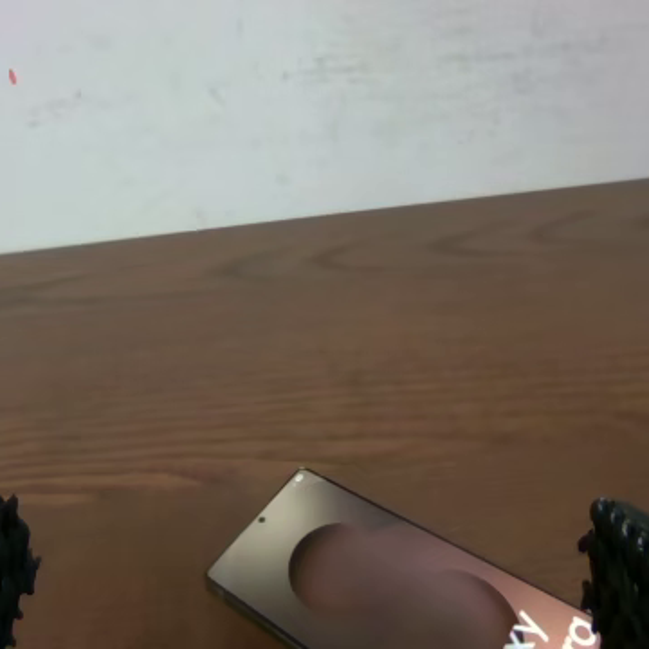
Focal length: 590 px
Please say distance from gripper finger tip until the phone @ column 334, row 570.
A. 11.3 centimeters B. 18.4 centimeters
B. 18.4 centimeters
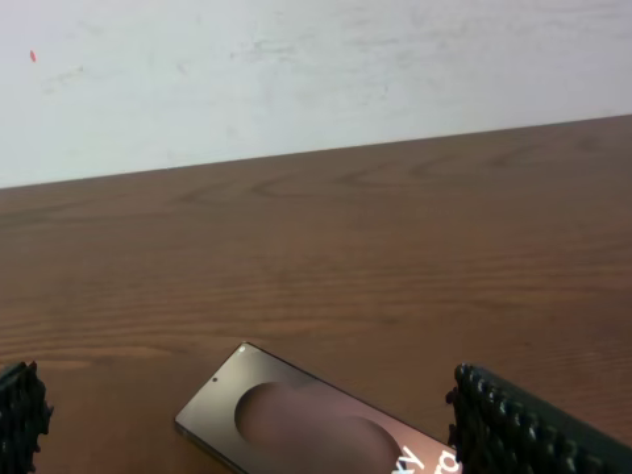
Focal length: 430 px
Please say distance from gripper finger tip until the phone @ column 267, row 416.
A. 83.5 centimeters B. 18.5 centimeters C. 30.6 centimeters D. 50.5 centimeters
B. 18.5 centimeters
